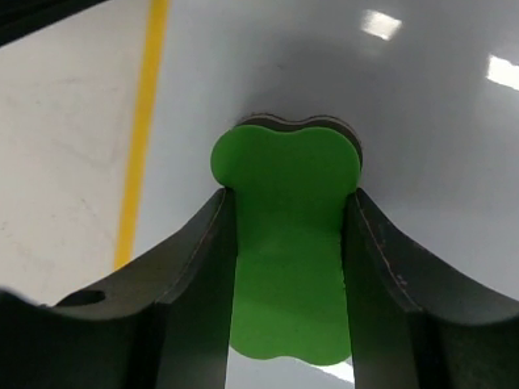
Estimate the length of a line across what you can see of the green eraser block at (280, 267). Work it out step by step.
Physical span ~ 7.1 cm
Edge pixels: (277, 357), (287, 122)
Span in the image = sqrt((287 - 277)**2 + (357 - 122)**2) = 235 px
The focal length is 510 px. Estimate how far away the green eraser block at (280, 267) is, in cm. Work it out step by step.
Distance = focal length * physical span / span in the image = 510 * 7.1 / 235 = 15.4 cm
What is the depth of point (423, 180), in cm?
15.4
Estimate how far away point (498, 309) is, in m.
0.068
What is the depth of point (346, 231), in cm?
13.7
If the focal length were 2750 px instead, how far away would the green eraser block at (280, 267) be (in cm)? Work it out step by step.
Distance = focal length * physical span / span in the image = 2750 * 7.1 / 235 = 83.1 cm
